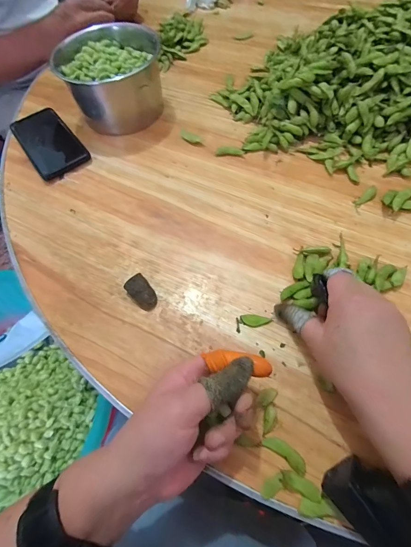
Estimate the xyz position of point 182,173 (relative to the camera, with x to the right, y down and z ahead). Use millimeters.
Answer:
(-32, -142, 431)

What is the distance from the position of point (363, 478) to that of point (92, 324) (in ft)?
0.896

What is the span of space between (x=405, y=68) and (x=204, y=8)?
49.3 cm

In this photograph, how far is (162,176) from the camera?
43.0 centimetres

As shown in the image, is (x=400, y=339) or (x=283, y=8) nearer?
(x=400, y=339)

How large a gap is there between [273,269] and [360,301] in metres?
0.115

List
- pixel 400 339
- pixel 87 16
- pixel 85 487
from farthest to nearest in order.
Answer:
pixel 87 16 → pixel 400 339 → pixel 85 487

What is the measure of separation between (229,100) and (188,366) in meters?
0.423

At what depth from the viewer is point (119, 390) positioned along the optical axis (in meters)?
0.295

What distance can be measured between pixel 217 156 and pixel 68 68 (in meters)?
0.253

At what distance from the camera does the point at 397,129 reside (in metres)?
0.414

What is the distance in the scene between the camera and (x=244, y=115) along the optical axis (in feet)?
1.538

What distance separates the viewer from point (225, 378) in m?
0.228

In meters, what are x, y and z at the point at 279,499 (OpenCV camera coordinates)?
(0.060, 0.182, 0.247)

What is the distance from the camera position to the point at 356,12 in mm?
468

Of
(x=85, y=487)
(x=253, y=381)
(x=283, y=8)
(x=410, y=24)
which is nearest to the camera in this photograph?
(x=85, y=487)

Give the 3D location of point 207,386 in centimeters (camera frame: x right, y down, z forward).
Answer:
(0.1, 8.1, 22.0)

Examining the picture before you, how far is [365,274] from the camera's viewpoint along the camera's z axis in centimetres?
32.9

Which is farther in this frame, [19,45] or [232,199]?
[19,45]

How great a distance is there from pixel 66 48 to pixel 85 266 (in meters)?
0.327

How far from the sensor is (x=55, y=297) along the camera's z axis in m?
0.345

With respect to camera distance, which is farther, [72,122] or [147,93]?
[72,122]

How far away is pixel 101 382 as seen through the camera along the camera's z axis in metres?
0.297
